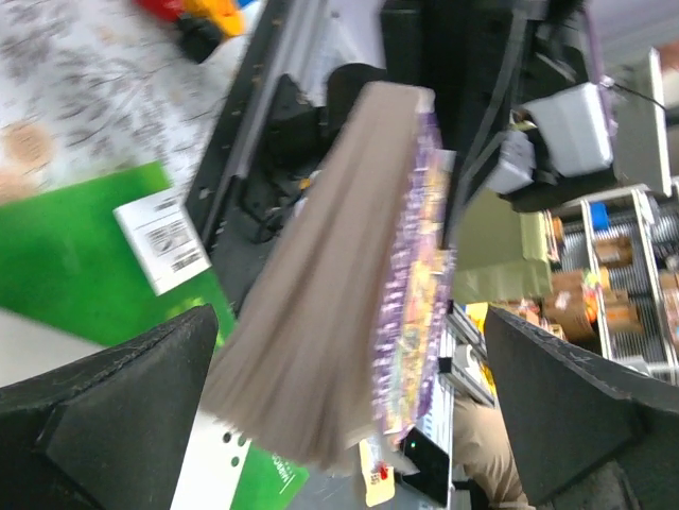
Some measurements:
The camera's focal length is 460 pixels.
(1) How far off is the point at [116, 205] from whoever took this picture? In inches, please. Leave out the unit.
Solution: 13.2
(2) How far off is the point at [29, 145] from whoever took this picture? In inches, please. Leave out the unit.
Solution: 11.9
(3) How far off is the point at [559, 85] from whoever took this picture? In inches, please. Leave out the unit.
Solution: 13.2
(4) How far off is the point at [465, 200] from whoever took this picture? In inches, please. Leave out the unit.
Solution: 10.0
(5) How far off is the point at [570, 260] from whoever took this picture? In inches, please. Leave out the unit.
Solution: 154.5
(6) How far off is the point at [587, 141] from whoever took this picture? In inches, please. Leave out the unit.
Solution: 17.3
